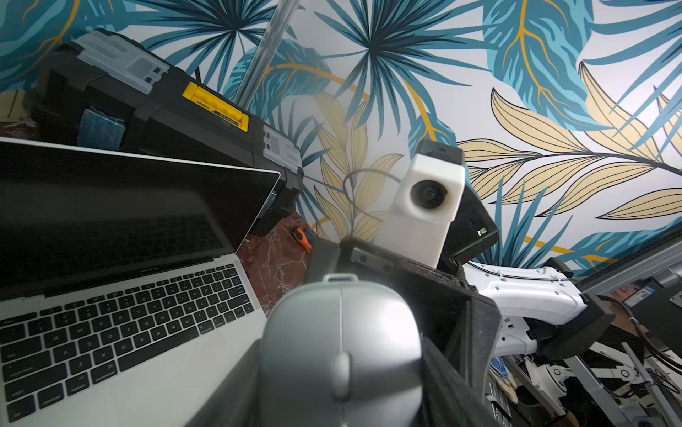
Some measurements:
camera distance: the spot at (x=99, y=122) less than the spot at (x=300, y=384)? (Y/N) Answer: N
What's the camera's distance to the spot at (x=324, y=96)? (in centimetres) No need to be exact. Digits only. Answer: 69
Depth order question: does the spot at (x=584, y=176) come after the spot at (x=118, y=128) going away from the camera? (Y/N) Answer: Y
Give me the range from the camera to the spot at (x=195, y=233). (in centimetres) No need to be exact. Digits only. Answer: 39
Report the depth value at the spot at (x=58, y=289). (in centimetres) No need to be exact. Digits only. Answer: 30
